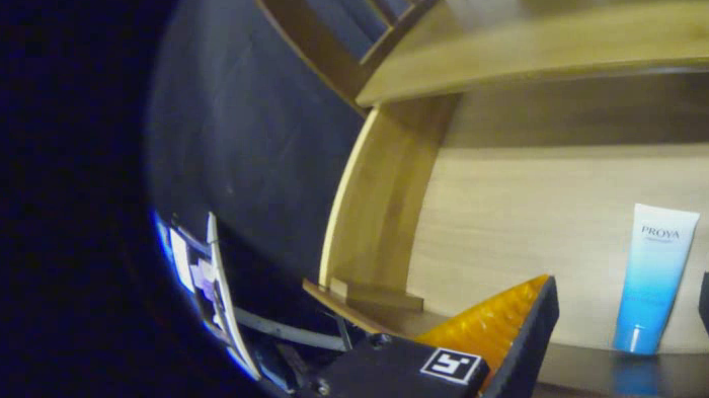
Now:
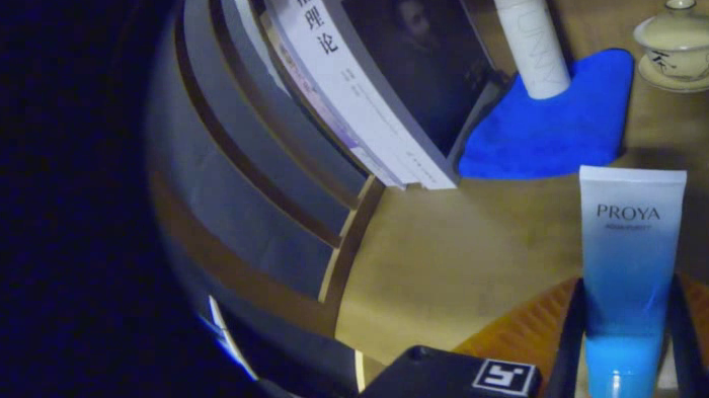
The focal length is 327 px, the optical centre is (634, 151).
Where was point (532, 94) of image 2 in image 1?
out of view
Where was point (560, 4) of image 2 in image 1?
out of view
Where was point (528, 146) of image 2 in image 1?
out of view
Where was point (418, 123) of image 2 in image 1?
out of view
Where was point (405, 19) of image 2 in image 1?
out of view
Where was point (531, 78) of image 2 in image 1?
out of view
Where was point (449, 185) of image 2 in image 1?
out of view
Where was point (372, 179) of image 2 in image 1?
out of view
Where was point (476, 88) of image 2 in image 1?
out of view
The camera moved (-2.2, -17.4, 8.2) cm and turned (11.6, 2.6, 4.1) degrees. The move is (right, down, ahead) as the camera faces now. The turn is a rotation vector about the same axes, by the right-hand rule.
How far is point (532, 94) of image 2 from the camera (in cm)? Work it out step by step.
Match in image 1: out of view, so can't triangulate
Depth by eye ~ 27.3 cm
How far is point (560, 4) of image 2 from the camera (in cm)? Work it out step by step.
Match in image 1: out of view, so can't triangulate
Depth by eye ~ 26.1 cm
